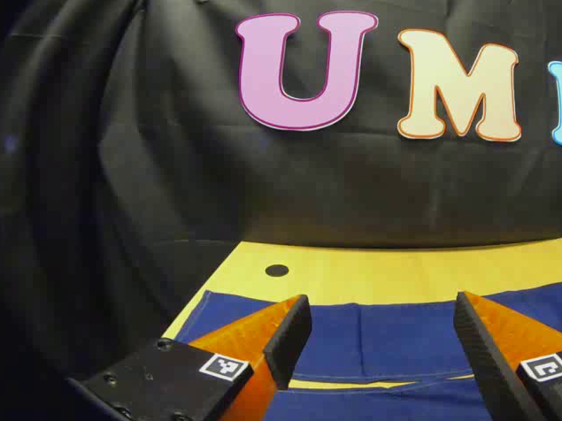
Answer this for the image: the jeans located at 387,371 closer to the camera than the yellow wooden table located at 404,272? Yes
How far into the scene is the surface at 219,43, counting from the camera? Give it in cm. 55.4
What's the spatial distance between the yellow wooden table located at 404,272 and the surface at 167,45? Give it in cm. 85.3
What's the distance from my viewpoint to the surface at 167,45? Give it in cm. 57.0
